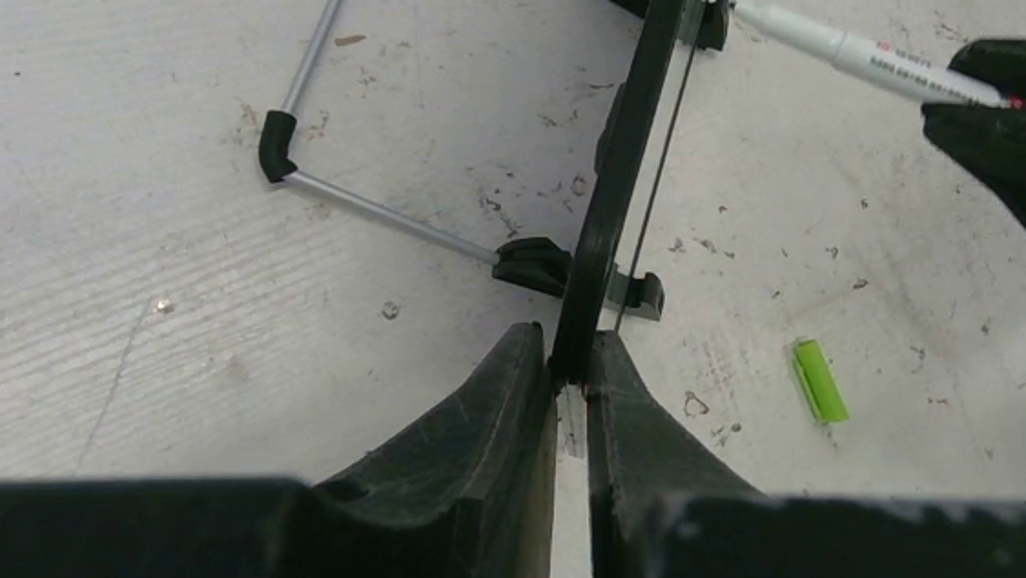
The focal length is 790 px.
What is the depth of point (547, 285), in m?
0.328
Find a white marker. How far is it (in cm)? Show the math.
Location: (870, 61)
Edge pixels: (732, 6), (987, 106)
Apparent size = √((987 - 732)² + (106 - 6)²) = 274 px
Real size ≈ 6.9 cm
Depth = focal length × real size / apparent size = 790 × 6.9 / 274 = 19.9 cm
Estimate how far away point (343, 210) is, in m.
0.304
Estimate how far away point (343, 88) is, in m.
0.312
